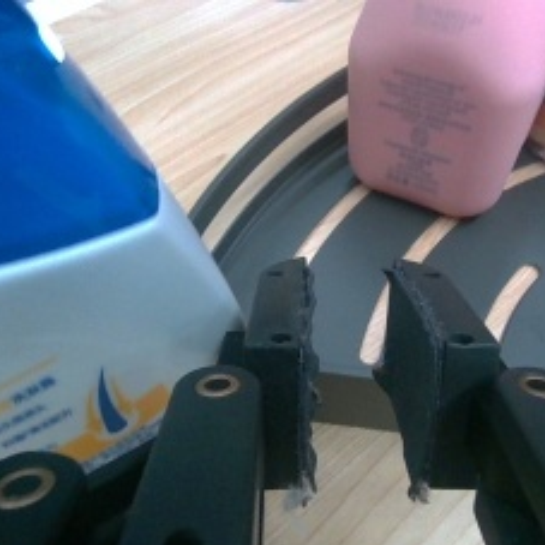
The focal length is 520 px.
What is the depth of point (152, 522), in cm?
5.0
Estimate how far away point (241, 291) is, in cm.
21.2
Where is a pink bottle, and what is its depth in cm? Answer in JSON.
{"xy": [454, 58], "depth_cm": 16.3}
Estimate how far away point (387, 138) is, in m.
0.201
